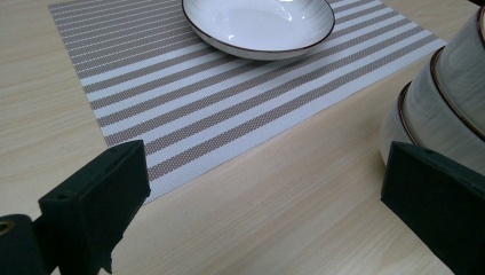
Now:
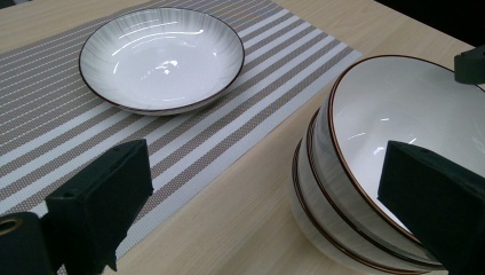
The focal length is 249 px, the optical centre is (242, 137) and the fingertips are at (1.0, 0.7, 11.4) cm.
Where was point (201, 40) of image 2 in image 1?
[288, 6]
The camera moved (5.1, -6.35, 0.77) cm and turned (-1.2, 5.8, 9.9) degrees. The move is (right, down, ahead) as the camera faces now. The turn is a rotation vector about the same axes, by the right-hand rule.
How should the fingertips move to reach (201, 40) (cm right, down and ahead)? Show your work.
In image 1: (288, 6)
Lens distortion: small
Corrected for the turn = (288, 6) rotated by (1.2, -5.8, -9.9) degrees = (239, -3)
Parallax in y = -3 - 40 = -43 px
Pixels from centre = -3 - 137 = -140 px
Depth = (focal length * move down - pixels from centre * move ahead) / parallax = (249 * (-6.35) - (-140) * 0.77) / (-43) = (-1581.15 - (-107.8)) / (-43) = -1473.35 / (-43) = 34.3 cm
Right of the camera = (x - centre x) * depth / focal length = (201 - 242) * 34.3 / 249 = -5.6 cm
Down from the camera = (y - centre y) * depth / focal length = (40 - 137) * 34.3 / 249 = -13.4 cm
Offset = (right, down, depth) - fingertips = (-5.6, -13.4, 34.3) - (1.0, 0.7, 11.4) = (-6.6, -14.1, 22.9) cm
Is that point where the fingertips would close? no
